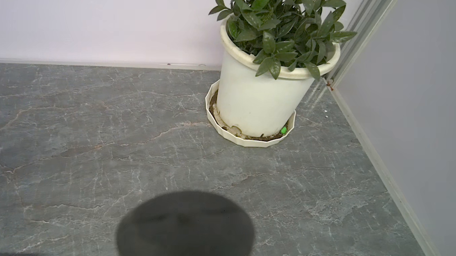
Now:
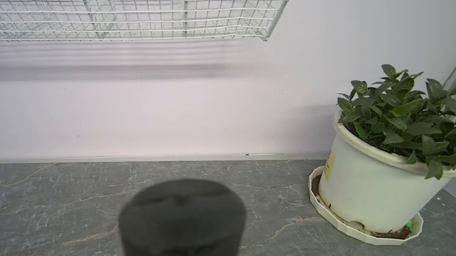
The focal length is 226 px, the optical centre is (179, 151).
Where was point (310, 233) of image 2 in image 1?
[192, 135]
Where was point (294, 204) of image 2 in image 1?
[189, 111]
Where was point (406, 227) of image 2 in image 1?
[280, 133]
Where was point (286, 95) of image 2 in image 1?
out of view
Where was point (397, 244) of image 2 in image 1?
[263, 146]
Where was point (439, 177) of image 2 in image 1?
[275, 76]
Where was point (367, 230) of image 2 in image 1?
[243, 134]
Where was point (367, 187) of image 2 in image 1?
[237, 91]
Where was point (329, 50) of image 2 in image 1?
out of view
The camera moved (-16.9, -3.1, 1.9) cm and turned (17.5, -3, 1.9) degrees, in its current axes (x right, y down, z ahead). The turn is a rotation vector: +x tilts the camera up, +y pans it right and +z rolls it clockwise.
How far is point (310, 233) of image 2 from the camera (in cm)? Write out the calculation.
Same point in image 1: (192, 135)
Lens distortion: small, but non-square pixels can throw off triangulation
Estimated depth ≈ 36.8 cm
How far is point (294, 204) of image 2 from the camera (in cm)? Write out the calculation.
Same point in image 1: (189, 111)
Lens distortion: small
Corrected for the turn = (189, 111) rotated by (-17.5, 3, -1.9) degrees = (201, 180)
Disparity in x = 201 − 294 = -93 px
Pixels from centre = 201 − 179 = 22 px
Depth = (focal length × move right − pixels from centre × move ahead) ÷ disparity = (226 × (-16.9) − 22 × 1.9) ÷ (-93) = (-3819.4 − 41.8) ÷ (-93) = -3861.2 ÷ (-93) = 41.5 cm
